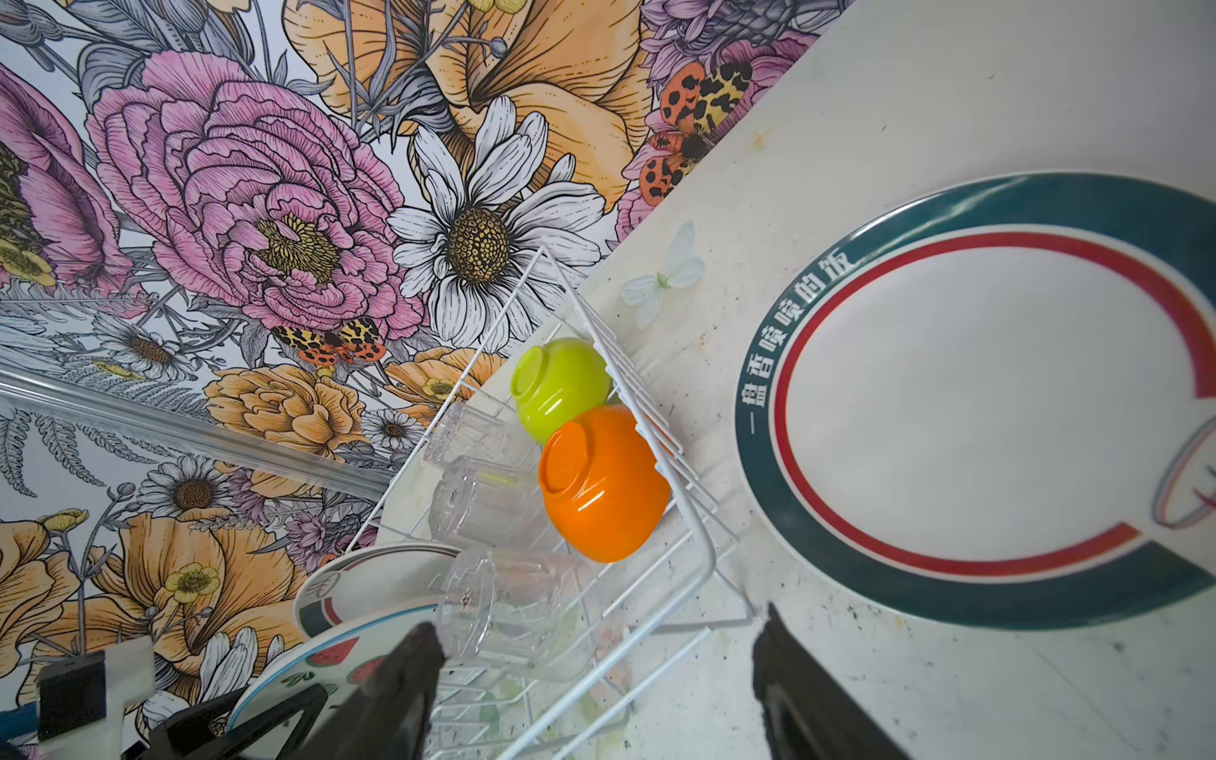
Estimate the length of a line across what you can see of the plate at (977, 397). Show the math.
True size ≈ 19.3 cm
Edge pixels: (975, 182), (975, 624)
Size in the image = 624 - 182 = 442 px
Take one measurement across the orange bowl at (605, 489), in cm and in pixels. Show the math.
True size ≈ 9.7 cm
Edge pixels: (568, 422), (635, 550)
Size in the image = √((635 - 568)² + (550 - 422)²) = 144 px
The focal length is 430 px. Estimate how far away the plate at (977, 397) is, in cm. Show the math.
Depth = focal length · true size / size in the image = 430 · 19.3 / 442 = 18.8 cm
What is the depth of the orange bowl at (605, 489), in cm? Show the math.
Depth = focal length · true size / size in the image = 430 · 9.7 / 144 = 29.0 cm
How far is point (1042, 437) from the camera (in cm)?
17.9
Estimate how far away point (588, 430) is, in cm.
30.3
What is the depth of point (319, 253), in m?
0.542
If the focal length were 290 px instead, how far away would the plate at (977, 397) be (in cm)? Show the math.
Depth = focal length · true size / size in the image = 290 · 19.3 / 442 = 12.7 cm
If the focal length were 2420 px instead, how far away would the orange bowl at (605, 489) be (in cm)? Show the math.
Depth = focal length · true size / size in the image = 2420 · 9.7 / 144 = 163.0 cm
